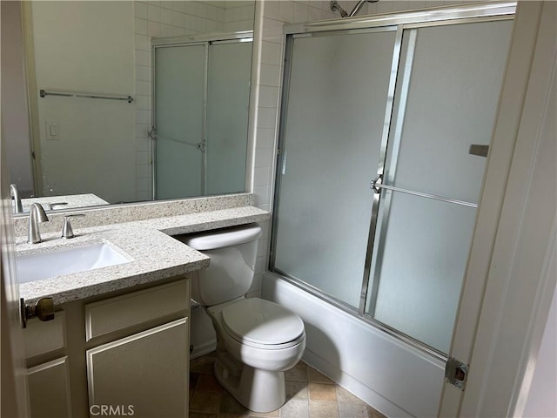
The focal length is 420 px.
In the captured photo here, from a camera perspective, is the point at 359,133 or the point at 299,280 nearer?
the point at 359,133

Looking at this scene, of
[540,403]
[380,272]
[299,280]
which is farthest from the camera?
[299,280]

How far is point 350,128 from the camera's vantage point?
2.02 m

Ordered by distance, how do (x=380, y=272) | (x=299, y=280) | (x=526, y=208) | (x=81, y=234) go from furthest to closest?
(x=299, y=280) > (x=380, y=272) > (x=81, y=234) > (x=526, y=208)

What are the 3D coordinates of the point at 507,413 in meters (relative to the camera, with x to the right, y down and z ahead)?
(0.35, 0.31, 0.64)

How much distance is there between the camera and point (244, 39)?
2.14 meters

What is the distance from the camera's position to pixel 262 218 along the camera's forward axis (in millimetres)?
2119

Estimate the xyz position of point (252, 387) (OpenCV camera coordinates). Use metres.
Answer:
(-0.12, 0.82, 1.94)

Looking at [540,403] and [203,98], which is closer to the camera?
[540,403]

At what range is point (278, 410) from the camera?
197 centimetres

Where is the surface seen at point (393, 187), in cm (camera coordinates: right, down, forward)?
(51, -9, 185)

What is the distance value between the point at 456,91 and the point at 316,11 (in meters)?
1.04

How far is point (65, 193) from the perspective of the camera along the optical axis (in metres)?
1.72

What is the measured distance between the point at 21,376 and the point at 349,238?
164cm

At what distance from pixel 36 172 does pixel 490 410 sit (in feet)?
5.44

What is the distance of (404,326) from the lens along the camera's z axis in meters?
1.92

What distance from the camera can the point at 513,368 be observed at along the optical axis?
24.3 inches

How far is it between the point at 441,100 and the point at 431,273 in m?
0.72

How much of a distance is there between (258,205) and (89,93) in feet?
3.33

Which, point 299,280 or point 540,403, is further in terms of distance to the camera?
point 299,280

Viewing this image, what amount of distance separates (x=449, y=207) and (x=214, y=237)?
998mm

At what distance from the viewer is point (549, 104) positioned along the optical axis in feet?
1.80

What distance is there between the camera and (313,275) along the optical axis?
7.57 feet
